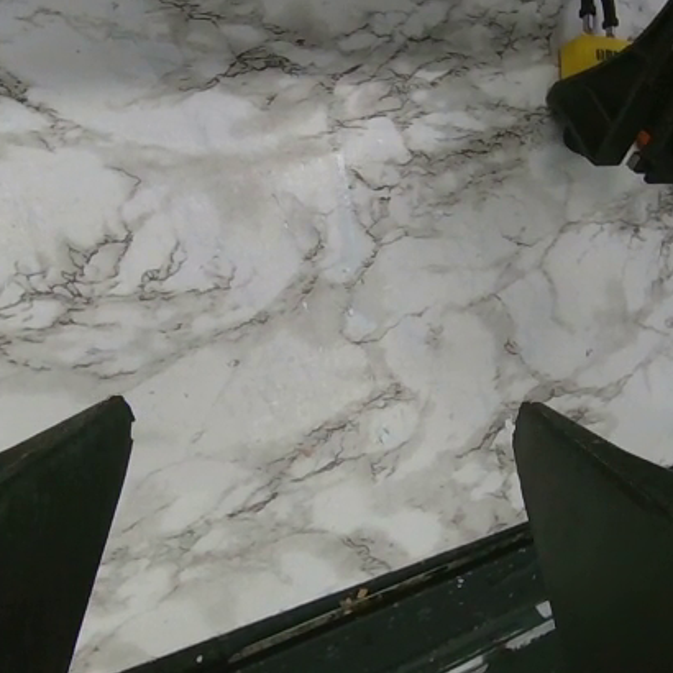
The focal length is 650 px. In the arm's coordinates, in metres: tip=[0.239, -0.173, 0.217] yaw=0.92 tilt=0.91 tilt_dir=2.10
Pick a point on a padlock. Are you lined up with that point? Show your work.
Padlock: at (583, 53)
Spot straight below the gripper: (163, 351)
Offset right in the image: about 0.260 m
Offset up in the image: about 0.184 m
Image right, in the arm's axes = (cos(yaw), sin(yaw)) = (cos(0.92), sin(0.92)) = (0.606, 0.796)
Image up, in the arm's axes = (-sin(yaw), cos(yaw)) = (-0.796, 0.606)
Move = offset right * image right + offset up * image up = 0.260 * (0.606, 0.796) + 0.184 * (-0.796, 0.606) = (0.011, 0.318) m
New position = tip + move = (0.239, -0.173) + (0.011, 0.318) = (0.250, 0.145) m
Length of the move = sqrt(0.011^2 + 0.318^2) = 0.318 m
Lined up (within 0.02 m)? 0.318 >= 0.02, so no
